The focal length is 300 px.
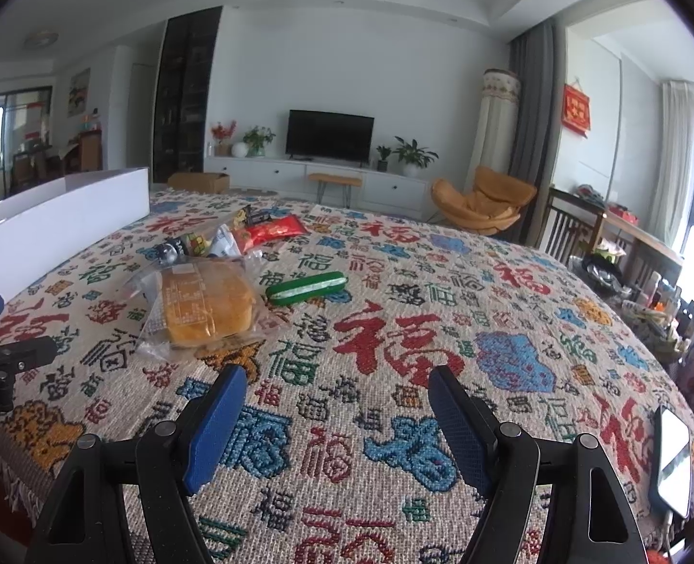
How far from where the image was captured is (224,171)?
2796 millimetres

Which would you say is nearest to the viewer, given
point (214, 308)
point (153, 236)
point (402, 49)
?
point (214, 308)

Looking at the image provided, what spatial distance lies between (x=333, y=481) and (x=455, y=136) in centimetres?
284.0

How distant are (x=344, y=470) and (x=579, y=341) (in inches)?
13.46

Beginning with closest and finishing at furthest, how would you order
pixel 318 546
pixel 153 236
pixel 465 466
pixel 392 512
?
pixel 465 466 < pixel 318 546 < pixel 392 512 < pixel 153 236

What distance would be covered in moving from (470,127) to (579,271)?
2159 mm

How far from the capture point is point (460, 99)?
7.268ft

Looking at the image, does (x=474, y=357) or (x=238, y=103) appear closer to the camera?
(x=474, y=357)

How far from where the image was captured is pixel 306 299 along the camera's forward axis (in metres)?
0.301

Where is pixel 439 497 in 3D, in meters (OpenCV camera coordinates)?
(0.054, 0.121, 0.130)

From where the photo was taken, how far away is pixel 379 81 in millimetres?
2344

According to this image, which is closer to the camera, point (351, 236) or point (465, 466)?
point (465, 466)

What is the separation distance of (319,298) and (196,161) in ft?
10.277

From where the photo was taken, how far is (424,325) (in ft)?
0.952

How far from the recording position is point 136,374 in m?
0.170

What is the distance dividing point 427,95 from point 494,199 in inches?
47.56

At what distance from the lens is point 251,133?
2728mm

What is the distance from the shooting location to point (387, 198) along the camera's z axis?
2.638 meters

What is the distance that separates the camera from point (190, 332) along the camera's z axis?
0.186 m

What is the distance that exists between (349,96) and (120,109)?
2.595m

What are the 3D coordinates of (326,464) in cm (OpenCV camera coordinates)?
(-1.1, 10.2, 14.4)

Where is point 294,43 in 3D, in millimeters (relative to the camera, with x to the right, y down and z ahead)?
(-490, -2392, 2231)
